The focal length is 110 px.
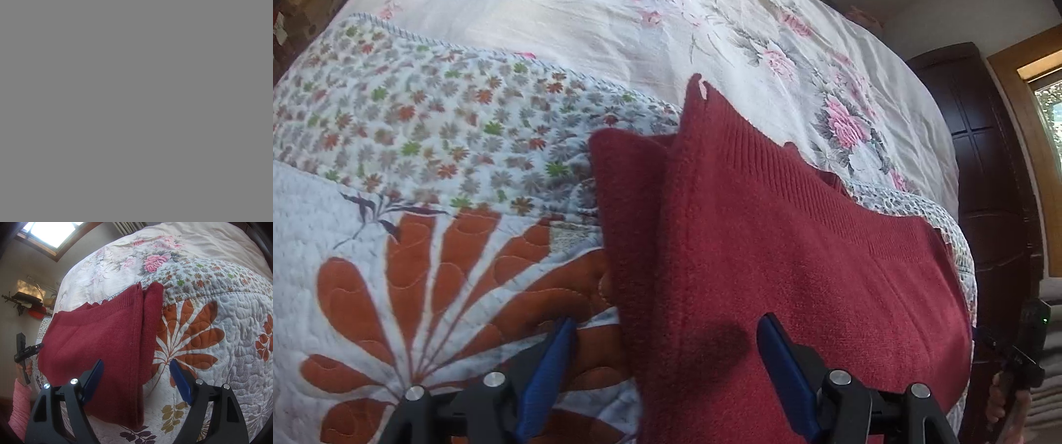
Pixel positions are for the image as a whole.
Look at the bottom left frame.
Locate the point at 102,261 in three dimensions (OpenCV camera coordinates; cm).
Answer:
(-26.9, -56.4, 64.0)

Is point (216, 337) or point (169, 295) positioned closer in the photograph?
point (216, 337)

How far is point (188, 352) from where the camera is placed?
146mm

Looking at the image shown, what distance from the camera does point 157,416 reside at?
0.14 meters

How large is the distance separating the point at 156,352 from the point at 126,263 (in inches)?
23.21

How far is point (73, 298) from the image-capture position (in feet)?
2.39

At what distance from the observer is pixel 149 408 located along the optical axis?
0.14m

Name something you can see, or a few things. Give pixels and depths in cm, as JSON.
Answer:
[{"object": "bedspread", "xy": [221, 341], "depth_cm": 12.5}]

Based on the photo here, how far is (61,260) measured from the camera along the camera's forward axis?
1220mm

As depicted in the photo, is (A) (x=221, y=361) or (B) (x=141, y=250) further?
(B) (x=141, y=250)

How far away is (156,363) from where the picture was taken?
14.2 cm

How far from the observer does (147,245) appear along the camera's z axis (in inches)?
18.27

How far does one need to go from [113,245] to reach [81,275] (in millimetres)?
401

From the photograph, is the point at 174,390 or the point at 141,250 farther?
the point at 141,250

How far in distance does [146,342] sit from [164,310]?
0.07m

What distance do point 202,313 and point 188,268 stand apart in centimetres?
9.3

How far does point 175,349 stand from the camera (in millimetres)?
146

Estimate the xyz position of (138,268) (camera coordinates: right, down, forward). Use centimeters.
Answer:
(1.0, -32.9, 45.4)
